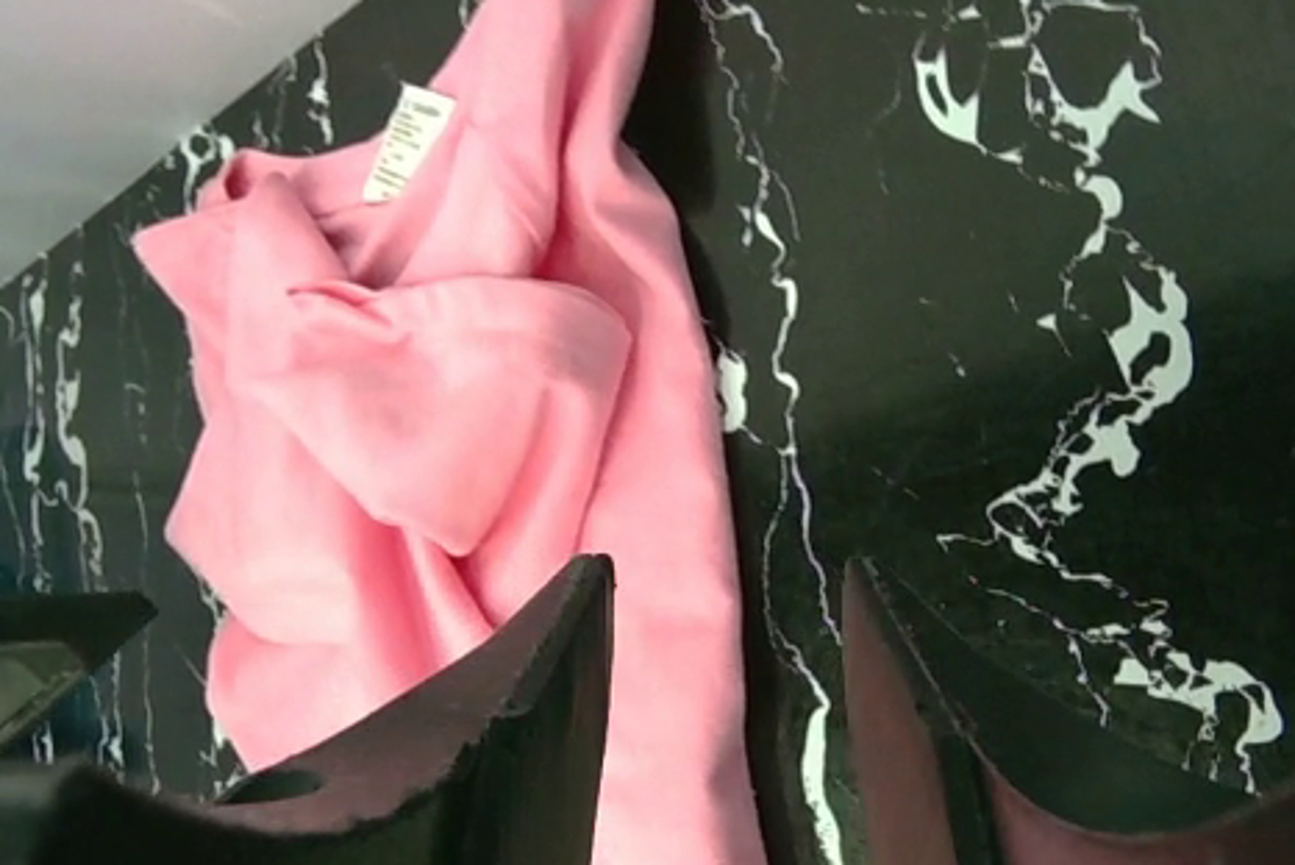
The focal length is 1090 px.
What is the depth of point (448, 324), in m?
0.30
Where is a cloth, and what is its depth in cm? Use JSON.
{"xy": [457, 376], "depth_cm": 28.6}
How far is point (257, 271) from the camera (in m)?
0.37
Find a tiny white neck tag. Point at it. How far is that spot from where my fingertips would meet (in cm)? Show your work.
Where the fingertips would meet: at (723, 585), depth ≈ 14.9 cm
Tiny white neck tag: at (421, 118), depth ≈ 35.3 cm
Ahead = object depth - fingertip depth = 35.3 - 14.9 = 20.4 cm
Right of the fingertips ≈ -10.1 cm
Down from the fingertips ≈ -12.5 cm
Total distance = sqrt(ahead^2 + right^2 + down^2) = sqrt(20.4^2 + (-10.1)^2 + (-12.5)^2) = 26.0 cm
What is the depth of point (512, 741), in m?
0.09
